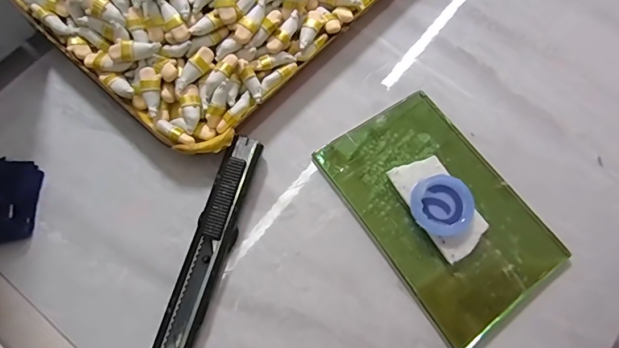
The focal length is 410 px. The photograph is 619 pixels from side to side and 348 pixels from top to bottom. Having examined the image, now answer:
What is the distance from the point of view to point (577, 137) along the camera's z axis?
206 millimetres

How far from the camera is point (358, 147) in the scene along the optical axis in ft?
0.64

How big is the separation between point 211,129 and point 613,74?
20.9 cm

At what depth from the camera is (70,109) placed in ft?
0.63

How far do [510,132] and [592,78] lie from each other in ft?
0.19

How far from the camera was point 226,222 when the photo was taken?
0.17 m

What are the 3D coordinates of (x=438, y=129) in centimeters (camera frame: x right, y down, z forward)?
(6.2, -2.1, 19.9)

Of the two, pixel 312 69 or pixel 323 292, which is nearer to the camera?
pixel 323 292

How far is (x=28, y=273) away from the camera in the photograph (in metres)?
0.17

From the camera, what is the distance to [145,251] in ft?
0.59

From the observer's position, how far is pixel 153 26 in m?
0.18

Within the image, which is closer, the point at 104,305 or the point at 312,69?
the point at 104,305

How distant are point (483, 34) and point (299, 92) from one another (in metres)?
0.10

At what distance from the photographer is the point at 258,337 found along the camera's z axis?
0.17 m

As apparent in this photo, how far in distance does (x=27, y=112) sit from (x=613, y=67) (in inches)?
11.62

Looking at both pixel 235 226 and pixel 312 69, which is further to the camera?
pixel 312 69

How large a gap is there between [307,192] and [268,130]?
35mm

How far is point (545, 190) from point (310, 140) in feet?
0.37

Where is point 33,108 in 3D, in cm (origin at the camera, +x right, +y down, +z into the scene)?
(-12.9, -3.1, 19.1)

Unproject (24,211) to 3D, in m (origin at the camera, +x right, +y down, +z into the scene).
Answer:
(-0.122, 0.016, 0.175)

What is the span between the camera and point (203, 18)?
0.597ft
